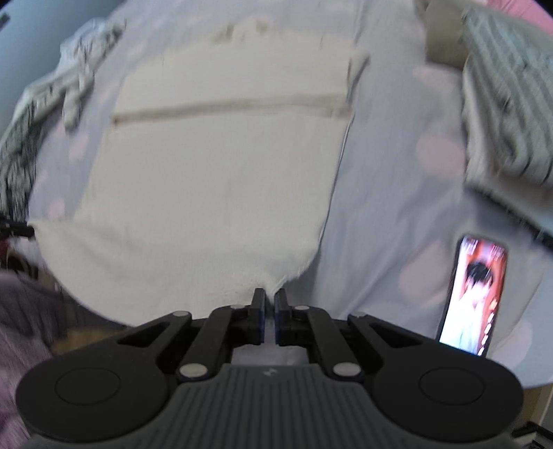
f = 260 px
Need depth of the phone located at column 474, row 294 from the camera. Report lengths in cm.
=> 21.8
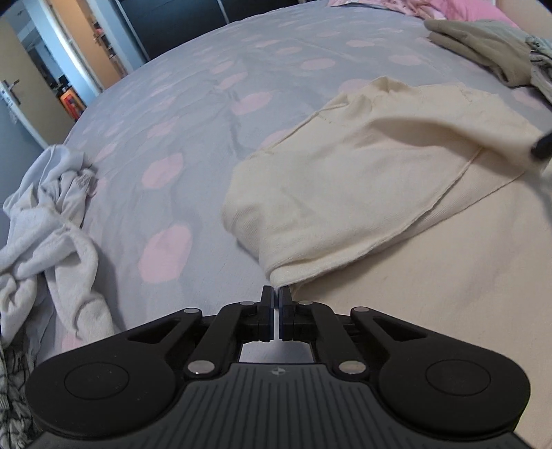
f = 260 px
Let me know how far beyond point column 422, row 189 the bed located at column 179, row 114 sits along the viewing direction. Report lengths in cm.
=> 24.6
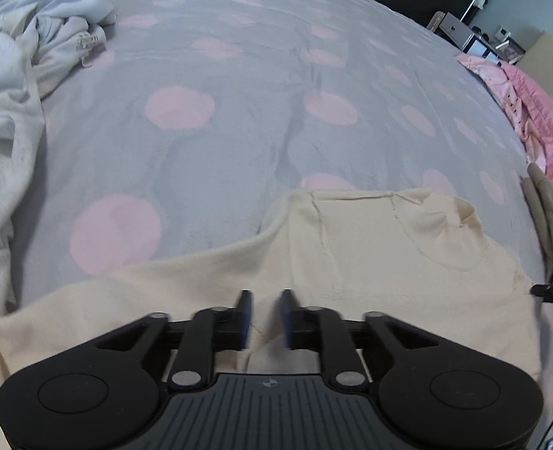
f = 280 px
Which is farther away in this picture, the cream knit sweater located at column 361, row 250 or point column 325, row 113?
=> point column 325, row 113
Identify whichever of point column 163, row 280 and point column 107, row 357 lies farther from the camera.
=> point column 163, row 280
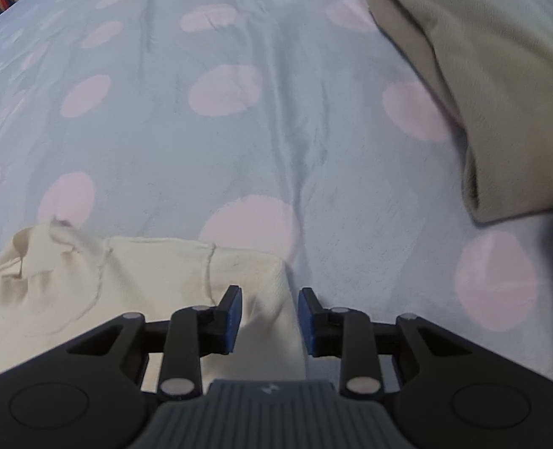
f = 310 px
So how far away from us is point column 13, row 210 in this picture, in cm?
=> 24.8
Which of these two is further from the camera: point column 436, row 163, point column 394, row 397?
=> point column 436, row 163
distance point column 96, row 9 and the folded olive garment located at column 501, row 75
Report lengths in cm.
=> 62.0
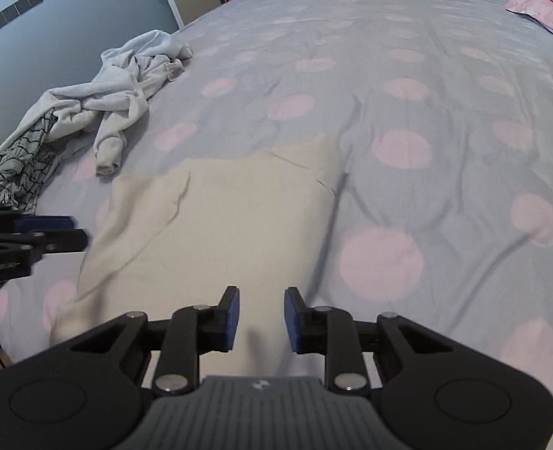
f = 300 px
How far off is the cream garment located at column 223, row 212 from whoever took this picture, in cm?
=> 26.6
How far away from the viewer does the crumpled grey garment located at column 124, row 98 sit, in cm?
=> 46.1
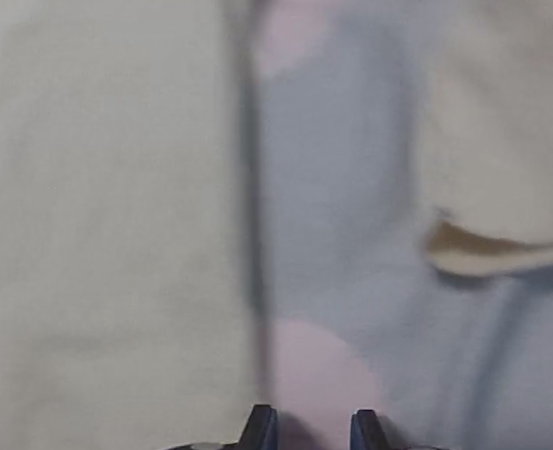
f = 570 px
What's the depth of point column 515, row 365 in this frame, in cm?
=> 15.9
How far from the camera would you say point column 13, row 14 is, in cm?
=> 23.4
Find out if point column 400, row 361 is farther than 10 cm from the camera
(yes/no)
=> Yes.
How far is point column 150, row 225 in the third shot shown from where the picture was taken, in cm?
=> 19.3
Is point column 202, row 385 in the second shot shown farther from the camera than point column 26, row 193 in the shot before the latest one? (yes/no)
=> No.
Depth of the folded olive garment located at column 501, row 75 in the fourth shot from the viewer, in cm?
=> 16.8
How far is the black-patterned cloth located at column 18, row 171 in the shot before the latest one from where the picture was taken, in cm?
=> 40.7
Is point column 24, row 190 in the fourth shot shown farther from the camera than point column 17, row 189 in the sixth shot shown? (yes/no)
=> Yes.
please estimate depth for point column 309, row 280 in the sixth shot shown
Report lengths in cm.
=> 18.0
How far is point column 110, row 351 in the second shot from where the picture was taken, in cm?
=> 5.7
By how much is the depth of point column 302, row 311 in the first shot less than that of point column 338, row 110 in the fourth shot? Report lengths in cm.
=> 14.2
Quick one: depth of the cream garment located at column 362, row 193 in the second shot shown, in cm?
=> 19.6
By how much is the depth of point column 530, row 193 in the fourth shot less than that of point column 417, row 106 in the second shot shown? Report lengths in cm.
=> 12.5
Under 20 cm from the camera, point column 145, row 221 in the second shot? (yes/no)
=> No.
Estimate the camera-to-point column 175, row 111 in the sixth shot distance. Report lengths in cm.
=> 20.1
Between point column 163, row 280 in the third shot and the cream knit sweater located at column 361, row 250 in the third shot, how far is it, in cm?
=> 16.2
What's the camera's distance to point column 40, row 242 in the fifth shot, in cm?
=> 16.4
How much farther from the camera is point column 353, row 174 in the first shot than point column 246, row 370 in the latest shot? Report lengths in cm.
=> 10.8
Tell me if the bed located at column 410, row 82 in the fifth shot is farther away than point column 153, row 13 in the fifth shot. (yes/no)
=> No.
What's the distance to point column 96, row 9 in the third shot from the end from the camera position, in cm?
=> 40.7
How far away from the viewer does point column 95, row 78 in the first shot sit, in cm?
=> 50.7
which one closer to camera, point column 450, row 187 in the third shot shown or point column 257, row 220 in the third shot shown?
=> point column 257, row 220 in the third shot shown
